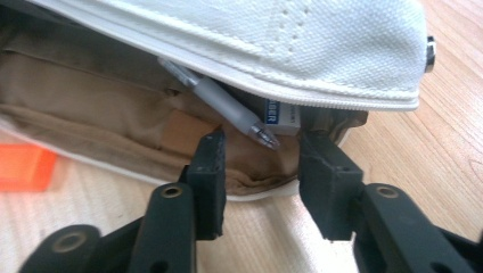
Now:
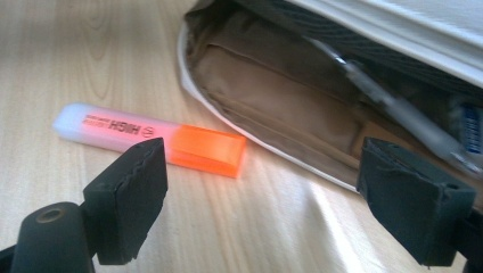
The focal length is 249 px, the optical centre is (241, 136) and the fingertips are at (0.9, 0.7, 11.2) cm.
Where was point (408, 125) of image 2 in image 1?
[213, 104]
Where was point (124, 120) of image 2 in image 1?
out of view
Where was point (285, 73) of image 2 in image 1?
[92, 71]
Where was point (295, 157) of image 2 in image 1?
[102, 161]
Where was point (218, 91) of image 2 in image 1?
[17, 104]
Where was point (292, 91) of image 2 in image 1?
[101, 90]
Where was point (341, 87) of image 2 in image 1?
[153, 76]
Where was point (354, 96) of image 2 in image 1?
[167, 83]
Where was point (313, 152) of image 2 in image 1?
[122, 152]
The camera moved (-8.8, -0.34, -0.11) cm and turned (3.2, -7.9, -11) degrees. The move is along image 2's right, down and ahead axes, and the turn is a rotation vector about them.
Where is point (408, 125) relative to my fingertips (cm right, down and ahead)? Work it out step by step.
Match in image 1: (213, 104)
Lens distortion: small
Corrected for the turn = (213, 104) rotated by (-3.2, 7.9, 11) degrees = (253, 117)
Parallax in x = 253 - 408 = -155 px
Pixels from centre = 253 - 241 = 12 px
Depth = (focal length · move right - pixels from centre · move ahead) / parallax = (249 · (-8.8) - 12 · (-0.11)) / (-155) = (-2191.2 - (-1.32)) / (-155) = -2189.88 / (-155) = 14.1 cm
Right of the camera = (x - centre x) · depth / focal length = (408 - 241) · 14.1 / 249 = 9.5 cm
Down from the camera = (y - centre y) · depth / focal length = (125 - 136) · 14.1 / 249 = -0.6 cm
From the fingertips = (right, down, depth) - fingertips = (9.5, -0.6, 14.1) - (0.9, 0.7, 11.2) = (8.6, -1.3, 2.9) cm
Between the fingers? no
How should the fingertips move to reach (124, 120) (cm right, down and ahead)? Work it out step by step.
Match in image 1: out of view, so can't triangulate
Depth by eye ≈ 15.1 cm
Right of the camera = (x - centre x) · depth / focal length = (124 - 241) · 15.1 / 249 = -7.1 cm
Down from the camera = (y - centre y) · depth / focal length = (120 - 136) · 15.1 / 249 = -1.0 cm
From the fingertips = (right, down, depth) - fingertips = (-7.1, -1.0, 15.1) - (0.9, 0.7, 11.2) = (-8.0, -1.7, 3.9) cm
Between the fingers? no
